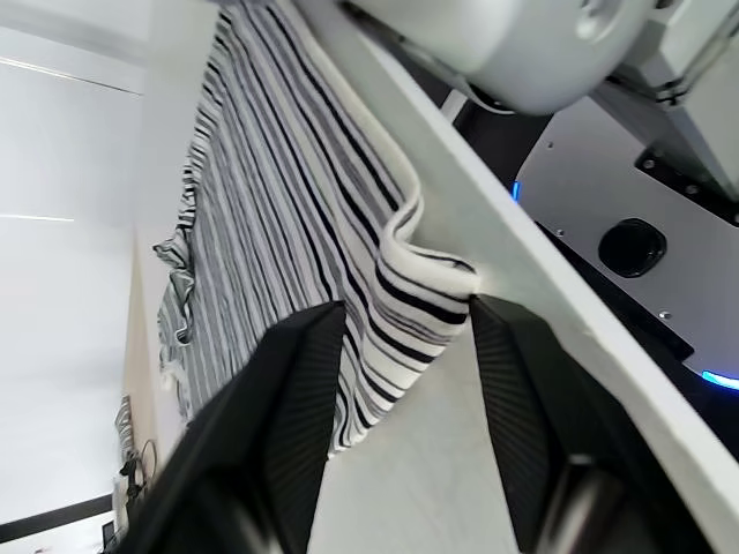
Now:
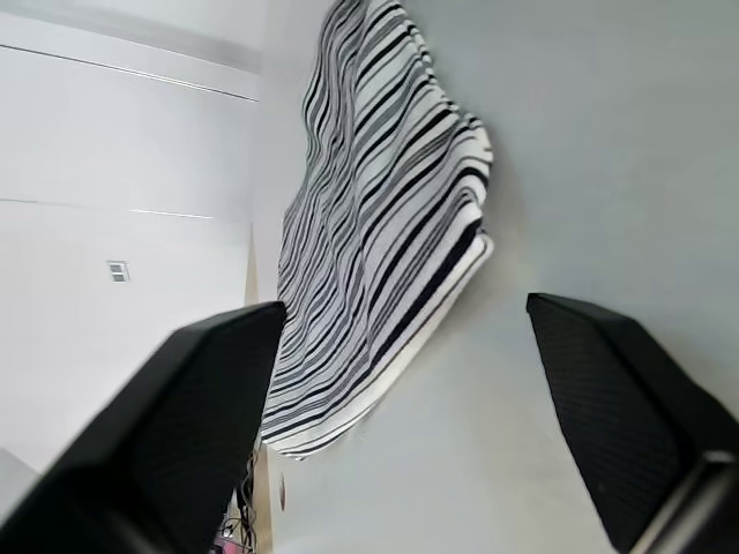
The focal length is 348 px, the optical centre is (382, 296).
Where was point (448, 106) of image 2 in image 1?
moved
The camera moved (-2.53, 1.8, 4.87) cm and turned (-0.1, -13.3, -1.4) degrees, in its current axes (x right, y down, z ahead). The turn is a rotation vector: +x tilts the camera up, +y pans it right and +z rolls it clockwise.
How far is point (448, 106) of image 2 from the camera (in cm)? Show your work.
In image 1: it moved, so can't triangulate
Depth ≈ 14.7 cm
